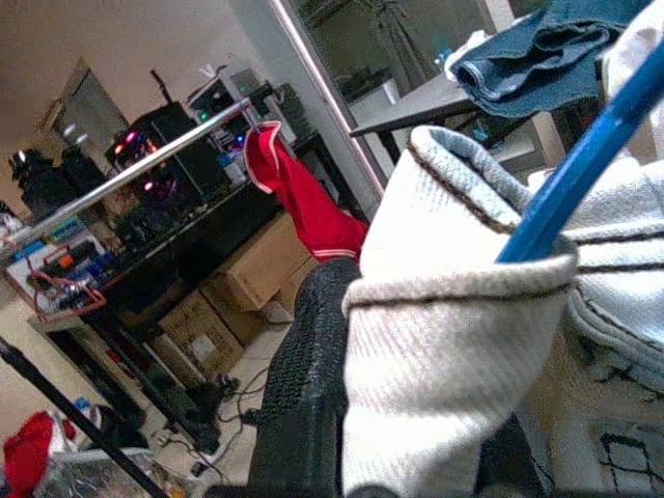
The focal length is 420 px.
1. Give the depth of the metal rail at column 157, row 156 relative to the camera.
Somewhere near 86.9 cm.
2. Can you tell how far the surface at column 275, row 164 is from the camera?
86.9 cm or so.
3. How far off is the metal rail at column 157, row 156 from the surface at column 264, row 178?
Roughly 22.3 cm in a straight line.
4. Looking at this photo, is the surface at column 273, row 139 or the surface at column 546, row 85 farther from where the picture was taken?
The surface at column 273, row 139 sits farther back.
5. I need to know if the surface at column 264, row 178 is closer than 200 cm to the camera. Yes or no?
yes
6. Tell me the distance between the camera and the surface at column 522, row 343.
The camera is 7.6 cm from the surface at column 522, row 343.
